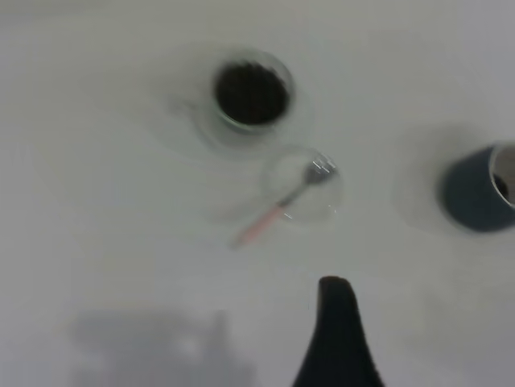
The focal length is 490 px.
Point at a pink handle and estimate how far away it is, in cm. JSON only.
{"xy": [276, 211], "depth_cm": 52.4}
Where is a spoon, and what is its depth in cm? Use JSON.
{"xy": [320, 169], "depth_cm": 54.6}
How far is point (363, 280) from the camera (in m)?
0.52
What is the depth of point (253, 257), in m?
0.51
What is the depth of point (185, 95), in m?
0.55
